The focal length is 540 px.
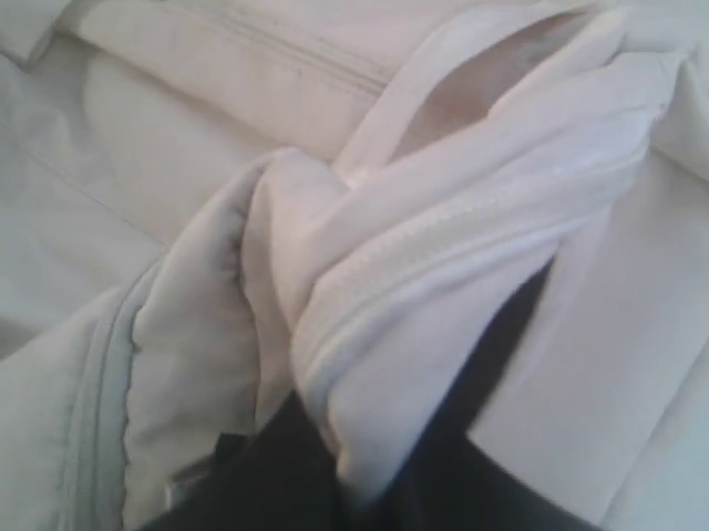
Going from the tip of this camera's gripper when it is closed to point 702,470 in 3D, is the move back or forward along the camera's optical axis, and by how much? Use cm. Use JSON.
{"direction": "forward", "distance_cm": 8.2}

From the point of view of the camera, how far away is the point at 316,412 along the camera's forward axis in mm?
88

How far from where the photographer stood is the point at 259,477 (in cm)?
7.1

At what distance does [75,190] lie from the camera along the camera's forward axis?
30.1 centimetres

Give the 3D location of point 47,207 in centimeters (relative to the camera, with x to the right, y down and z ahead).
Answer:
(-17.2, -1.9, 30.9)

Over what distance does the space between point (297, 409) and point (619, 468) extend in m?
0.175

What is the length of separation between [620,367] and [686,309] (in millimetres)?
33

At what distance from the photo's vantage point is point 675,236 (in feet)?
0.716

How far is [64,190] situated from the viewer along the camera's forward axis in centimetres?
30.5

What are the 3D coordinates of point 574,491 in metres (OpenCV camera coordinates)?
(0.086, 0.098, 0.215)

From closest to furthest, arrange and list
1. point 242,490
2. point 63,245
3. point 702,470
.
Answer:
point 242,490 < point 702,470 < point 63,245

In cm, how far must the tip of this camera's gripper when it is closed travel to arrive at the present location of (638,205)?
16.2

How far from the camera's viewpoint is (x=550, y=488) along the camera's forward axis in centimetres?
21.8

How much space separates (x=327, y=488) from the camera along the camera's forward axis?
2.67 inches

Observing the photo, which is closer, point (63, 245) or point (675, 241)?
point (675, 241)

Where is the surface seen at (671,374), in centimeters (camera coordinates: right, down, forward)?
(12.2, 5.1, 21.0)

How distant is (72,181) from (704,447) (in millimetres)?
320

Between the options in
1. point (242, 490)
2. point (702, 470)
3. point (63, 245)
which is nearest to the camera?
point (242, 490)

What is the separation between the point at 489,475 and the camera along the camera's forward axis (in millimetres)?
71

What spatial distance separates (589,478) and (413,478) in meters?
0.178

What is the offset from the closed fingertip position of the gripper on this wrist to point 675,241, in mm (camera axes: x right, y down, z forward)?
(126, -34, 98)

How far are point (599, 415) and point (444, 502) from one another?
0.179 meters

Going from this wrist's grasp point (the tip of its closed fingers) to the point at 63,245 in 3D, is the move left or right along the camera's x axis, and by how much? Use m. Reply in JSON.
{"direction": "left", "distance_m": 0.159}

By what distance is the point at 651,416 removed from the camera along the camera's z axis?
8.28 inches

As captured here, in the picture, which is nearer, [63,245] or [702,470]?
[702,470]

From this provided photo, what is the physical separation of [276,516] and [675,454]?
0.200 metres
